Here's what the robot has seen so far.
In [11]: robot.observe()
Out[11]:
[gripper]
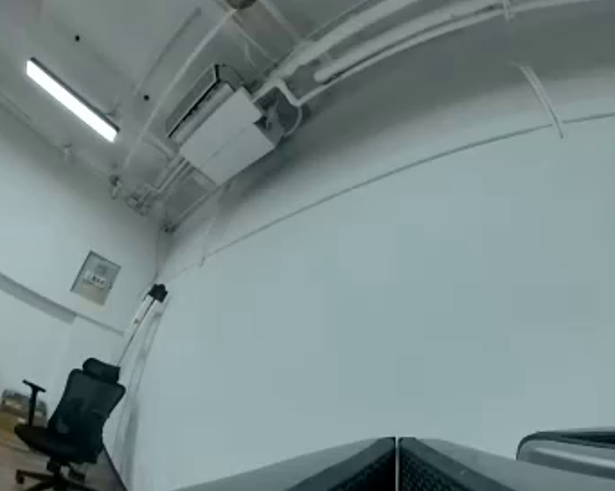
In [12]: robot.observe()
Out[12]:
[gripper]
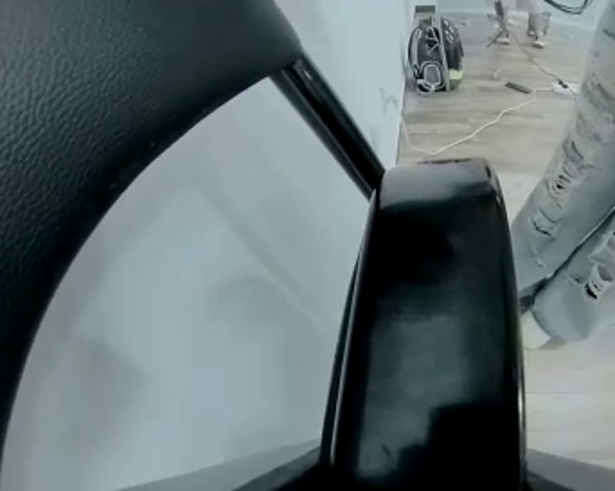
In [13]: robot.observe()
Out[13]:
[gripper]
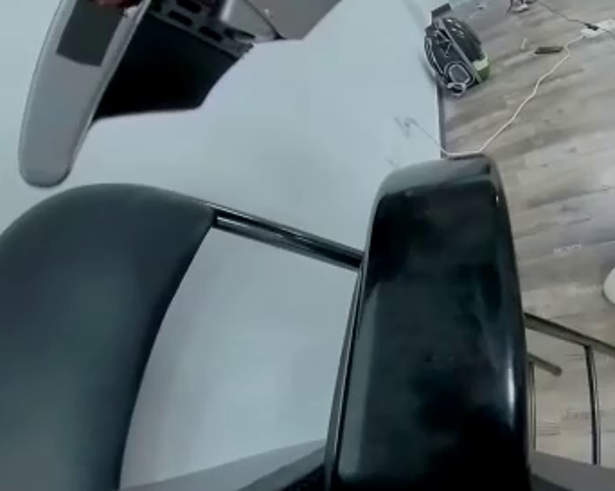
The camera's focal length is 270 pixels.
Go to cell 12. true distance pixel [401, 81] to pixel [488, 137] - 607 mm
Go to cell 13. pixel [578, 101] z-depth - 756 mm
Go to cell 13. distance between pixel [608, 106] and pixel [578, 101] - 142 mm
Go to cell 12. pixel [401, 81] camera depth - 1425 mm
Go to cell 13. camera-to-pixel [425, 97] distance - 1244 mm
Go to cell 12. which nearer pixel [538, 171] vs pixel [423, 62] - pixel [538, 171]
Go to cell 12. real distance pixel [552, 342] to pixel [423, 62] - 1611 mm
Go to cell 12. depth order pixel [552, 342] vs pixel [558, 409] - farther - pixel [552, 342]
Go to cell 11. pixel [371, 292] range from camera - 987 mm
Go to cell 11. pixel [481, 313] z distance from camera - 641 mm
